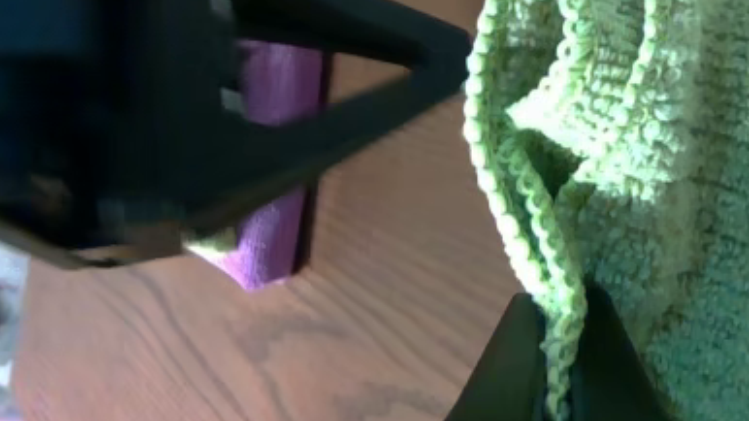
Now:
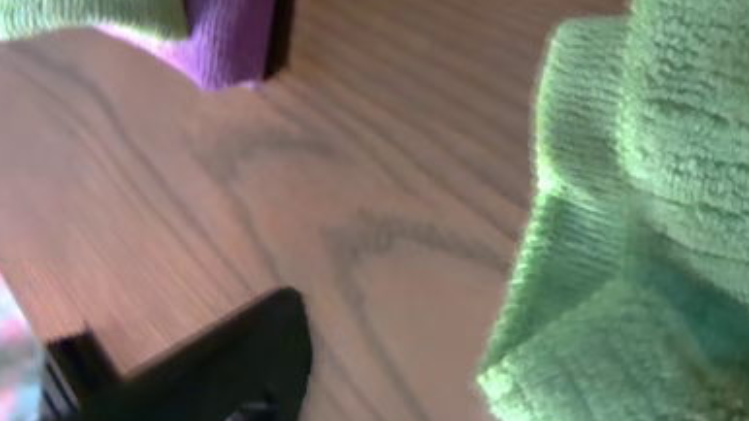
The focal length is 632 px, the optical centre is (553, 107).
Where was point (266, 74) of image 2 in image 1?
[293, 271]
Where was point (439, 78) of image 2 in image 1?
[421, 275]
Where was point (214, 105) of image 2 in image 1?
[251, 297]
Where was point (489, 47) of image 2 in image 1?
[454, 253]
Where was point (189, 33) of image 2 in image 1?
[236, 247]
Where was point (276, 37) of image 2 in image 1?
[301, 243]
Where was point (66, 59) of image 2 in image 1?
hidden
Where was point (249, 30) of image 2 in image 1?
[281, 240]
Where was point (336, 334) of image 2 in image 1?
out of view
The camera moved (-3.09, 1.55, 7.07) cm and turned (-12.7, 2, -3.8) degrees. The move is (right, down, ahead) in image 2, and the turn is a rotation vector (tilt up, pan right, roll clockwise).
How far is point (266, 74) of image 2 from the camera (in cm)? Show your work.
Match in image 1: (293, 271)
Lens distortion: small
Corrected for the turn = (293, 271) rotated by (12.7, -2, 3.8) degrees = (269, 111)
Parallax in y = 111 - 74 = 37 px
Pixels from centre = 111 - 107 = 4 px
Depth = (focal length * move down - pixels from centre * move ahead) / parallax = (632 * 1.55 - 4 * 7.07) / 37 = (979.6 - 28.28) / 37 = 951.32 / 37 = 25.7 cm
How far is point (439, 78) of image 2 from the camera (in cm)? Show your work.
Match in image 1: (421, 275)
Lens distortion: small
Corrected for the turn = (421, 275) rotated by (12.7, -2, 3.8) degrees = (396, 122)
Parallax in y = 122 - 78 = 44 px
Pixels from centre = 122 - 107 = 15 px
Depth = (focal length * move down - pixels from centre * move ahead) / parallax = (632 * 1.55 - 15 * 7.07) / 44 = (979.6 - 106.05) / 44 = 873.55 / 44 = 19.9 cm
